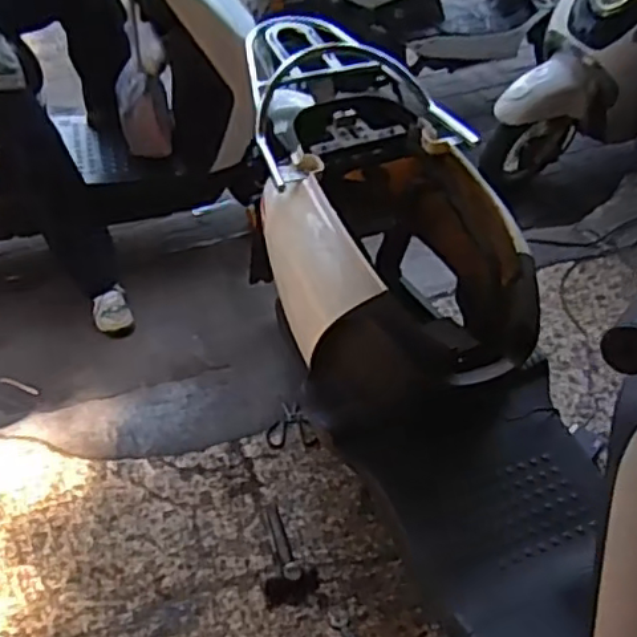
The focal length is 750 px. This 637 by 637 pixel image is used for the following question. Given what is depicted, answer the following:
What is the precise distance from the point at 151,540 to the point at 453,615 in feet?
2.274

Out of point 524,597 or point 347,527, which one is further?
point 347,527

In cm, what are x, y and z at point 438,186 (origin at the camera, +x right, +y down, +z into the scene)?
(23.1, -24.6, 146.4)

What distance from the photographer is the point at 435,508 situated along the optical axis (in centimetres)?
118.1

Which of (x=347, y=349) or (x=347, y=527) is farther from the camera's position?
(x=347, y=527)

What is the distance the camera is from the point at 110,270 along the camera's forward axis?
2119mm

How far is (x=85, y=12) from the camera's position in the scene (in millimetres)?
2149

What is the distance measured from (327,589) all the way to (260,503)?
24.7 centimetres

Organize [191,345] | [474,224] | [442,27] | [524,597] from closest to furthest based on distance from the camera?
[524,597], [474,224], [191,345], [442,27]

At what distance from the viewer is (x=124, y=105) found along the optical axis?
2.204 metres

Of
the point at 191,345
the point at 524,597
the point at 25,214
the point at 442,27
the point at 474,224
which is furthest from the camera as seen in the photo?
the point at 442,27

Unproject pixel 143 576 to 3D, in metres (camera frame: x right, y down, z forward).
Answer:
(-0.352, 0.524, 1.473)

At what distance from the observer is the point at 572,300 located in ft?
6.865

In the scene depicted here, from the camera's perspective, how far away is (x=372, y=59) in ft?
5.075

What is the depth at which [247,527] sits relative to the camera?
1.552 meters

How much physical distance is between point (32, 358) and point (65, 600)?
705 mm

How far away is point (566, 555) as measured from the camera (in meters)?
1.174

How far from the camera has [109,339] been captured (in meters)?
1.989

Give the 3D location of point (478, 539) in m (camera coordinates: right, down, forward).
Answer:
(0.257, 0.355, 1.162)

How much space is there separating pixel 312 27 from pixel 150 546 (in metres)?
1.112

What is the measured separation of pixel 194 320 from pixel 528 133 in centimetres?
130.2

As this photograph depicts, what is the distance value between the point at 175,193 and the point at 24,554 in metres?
1.217

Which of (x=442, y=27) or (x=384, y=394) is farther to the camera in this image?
(x=442, y=27)
